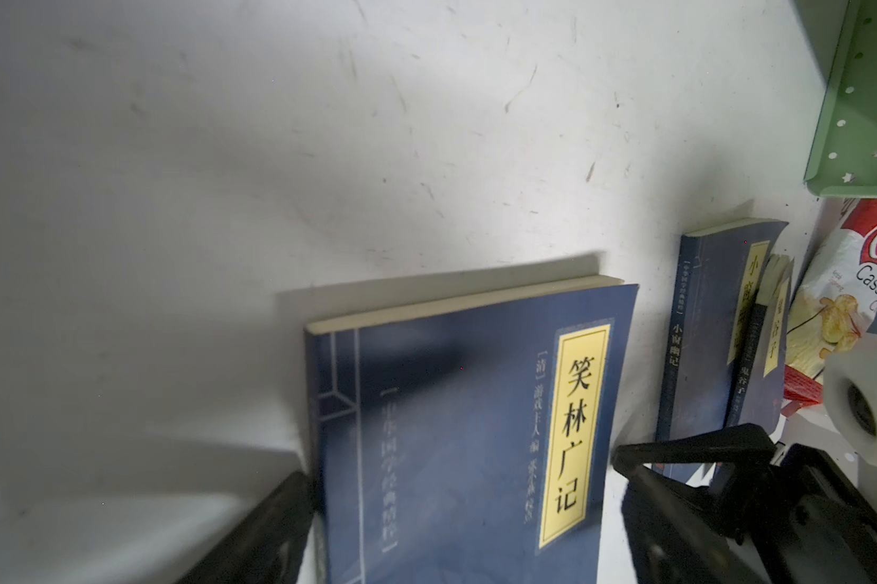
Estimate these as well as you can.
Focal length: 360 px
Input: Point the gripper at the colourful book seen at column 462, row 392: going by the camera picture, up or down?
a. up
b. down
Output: a
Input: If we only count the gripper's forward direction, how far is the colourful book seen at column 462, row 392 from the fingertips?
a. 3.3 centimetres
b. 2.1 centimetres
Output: b
